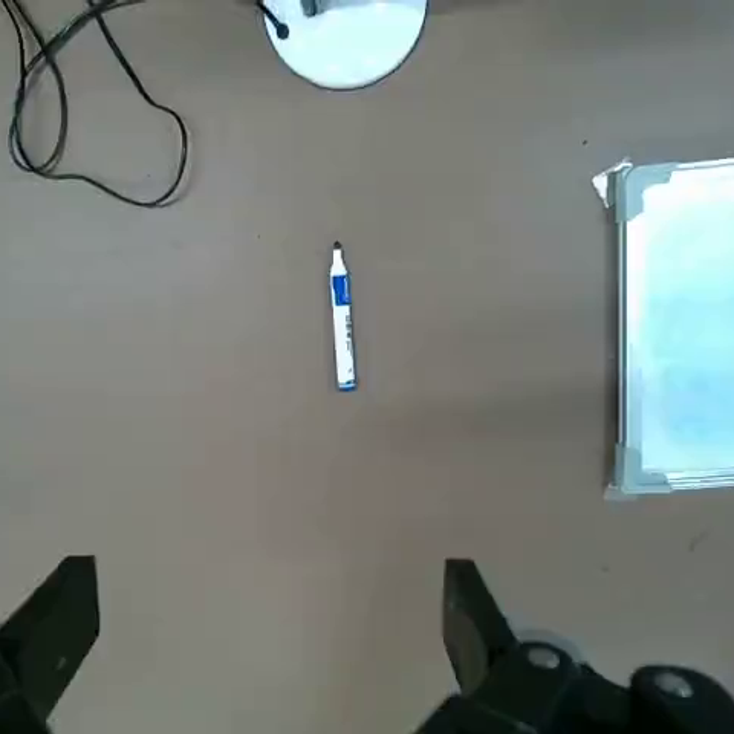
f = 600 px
Relative to where the jaws point in the wrist view, the marker is 10 cm up.
Relative to my fingers, the marker is on my right.
The gripper's remaining advance to be level with the marker is 40 cm.
